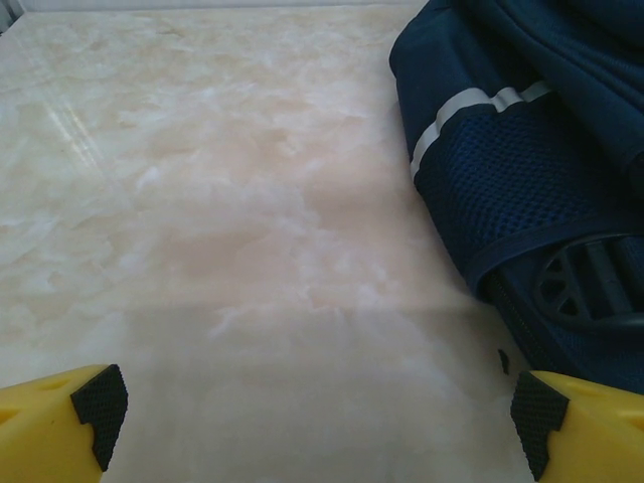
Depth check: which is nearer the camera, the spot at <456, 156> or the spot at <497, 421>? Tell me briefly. The spot at <497, 421>, I think.
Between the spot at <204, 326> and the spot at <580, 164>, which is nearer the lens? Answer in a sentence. The closer one is the spot at <580, 164>.
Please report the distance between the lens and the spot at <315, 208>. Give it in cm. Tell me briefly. 20.4 centimeters from the camera.
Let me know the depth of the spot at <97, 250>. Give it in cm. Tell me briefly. Roughly 19.3 centimeters from the viewpoint.
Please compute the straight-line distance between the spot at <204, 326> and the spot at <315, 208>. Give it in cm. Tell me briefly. Estimated: 8.0 centimeters.
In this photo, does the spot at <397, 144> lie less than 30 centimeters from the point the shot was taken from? yes
